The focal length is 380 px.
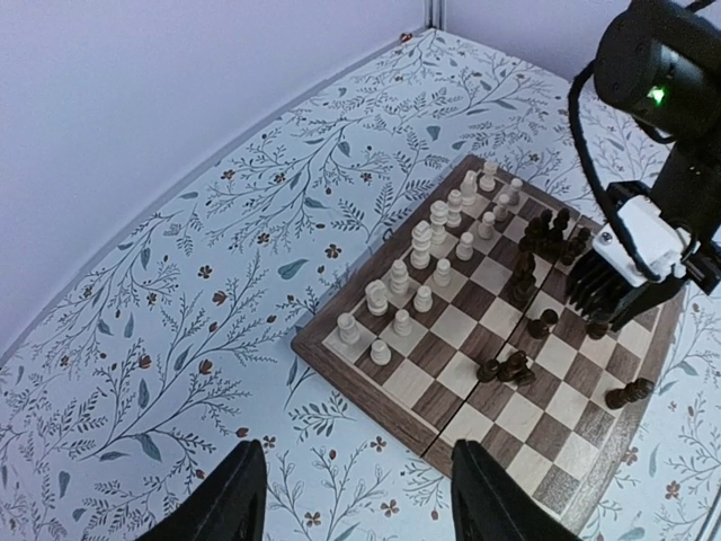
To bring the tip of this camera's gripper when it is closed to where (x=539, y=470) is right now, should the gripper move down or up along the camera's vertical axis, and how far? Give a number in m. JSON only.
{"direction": "down", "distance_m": 0.103}

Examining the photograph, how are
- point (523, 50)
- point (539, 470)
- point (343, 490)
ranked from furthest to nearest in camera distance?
point (523, 50) > point (343, 490) > point (539, 470)

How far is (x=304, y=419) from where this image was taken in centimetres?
30.6

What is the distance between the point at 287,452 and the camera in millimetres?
292

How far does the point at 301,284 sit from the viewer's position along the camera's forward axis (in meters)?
0.375

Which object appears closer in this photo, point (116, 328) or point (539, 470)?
point (539, 470)

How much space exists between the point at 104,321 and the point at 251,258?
196mm

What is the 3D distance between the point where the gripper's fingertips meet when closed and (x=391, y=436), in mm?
218

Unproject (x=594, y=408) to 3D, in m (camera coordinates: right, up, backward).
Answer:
(0.192, -0.116, -0.257)

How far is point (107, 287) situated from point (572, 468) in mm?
514

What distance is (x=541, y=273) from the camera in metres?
0.325

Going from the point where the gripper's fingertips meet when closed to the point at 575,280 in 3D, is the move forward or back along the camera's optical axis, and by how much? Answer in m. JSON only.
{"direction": "forward", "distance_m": 0.094}

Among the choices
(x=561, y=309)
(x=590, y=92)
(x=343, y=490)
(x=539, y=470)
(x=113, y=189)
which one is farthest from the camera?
(x=590, y=92)

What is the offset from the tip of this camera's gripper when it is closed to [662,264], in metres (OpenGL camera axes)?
(0.178, 0.052, -0.082)

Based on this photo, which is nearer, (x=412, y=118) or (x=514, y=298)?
(x=514, y=298)

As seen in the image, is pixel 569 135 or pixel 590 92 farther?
pixel 590 92

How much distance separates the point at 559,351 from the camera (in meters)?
0.286

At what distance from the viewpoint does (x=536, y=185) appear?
0.411 m

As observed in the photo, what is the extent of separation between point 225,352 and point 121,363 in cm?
12.8

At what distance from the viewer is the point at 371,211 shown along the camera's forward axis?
1.354 ft

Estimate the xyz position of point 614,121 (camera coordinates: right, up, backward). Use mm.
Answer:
(389, 217, -465)

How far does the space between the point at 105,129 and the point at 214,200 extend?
0.548 ft

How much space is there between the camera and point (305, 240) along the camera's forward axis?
402 millimetres

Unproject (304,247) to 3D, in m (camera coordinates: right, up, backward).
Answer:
(-0.055, 0.018, -0.397)

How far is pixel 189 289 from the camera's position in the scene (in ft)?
1.268

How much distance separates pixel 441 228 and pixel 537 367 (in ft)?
0.492

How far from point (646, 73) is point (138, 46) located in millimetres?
468
